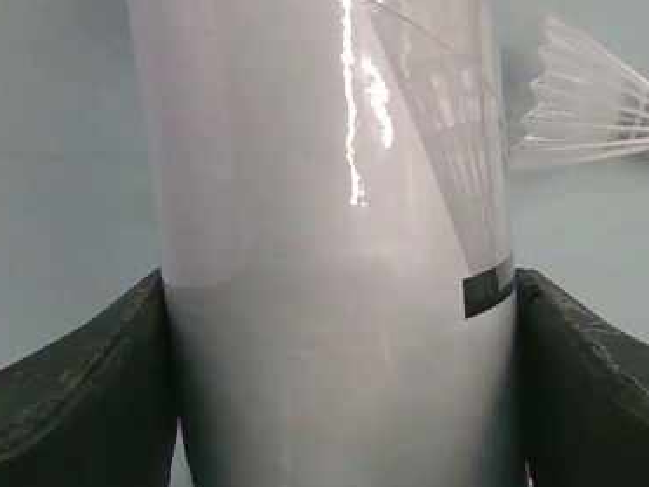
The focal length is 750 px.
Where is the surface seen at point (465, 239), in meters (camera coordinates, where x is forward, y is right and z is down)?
(0.115, 0.022, -0.001)

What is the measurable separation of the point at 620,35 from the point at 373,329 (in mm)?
243

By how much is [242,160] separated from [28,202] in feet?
1.00

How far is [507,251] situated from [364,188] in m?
0.03

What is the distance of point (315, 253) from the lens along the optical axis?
108 millimetres

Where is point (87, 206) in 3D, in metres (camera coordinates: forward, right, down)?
(0.369, -0.115, -0.019)

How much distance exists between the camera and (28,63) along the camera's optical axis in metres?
0.39

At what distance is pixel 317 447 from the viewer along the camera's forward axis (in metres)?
0.11

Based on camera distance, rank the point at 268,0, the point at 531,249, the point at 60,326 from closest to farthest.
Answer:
the point at 268,0, the point at 531,249, the point at 60,326

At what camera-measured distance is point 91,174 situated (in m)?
0.37

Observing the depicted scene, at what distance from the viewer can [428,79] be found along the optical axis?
0.11 meters

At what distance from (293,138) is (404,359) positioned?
0.04 meters

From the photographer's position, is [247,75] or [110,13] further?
[110,13]

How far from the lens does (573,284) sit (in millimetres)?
293

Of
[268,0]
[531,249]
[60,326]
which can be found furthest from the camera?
[60,326]

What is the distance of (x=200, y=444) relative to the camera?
123 mm

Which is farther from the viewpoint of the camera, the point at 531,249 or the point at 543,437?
the point at 531,249

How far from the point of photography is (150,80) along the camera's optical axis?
0.12 meters

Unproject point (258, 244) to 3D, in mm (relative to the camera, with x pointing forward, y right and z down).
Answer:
(109, -9, 0)

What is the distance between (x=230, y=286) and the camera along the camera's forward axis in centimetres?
11.2

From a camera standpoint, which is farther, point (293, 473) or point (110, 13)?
point (110, 13)

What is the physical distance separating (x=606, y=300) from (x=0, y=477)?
0.26 meters
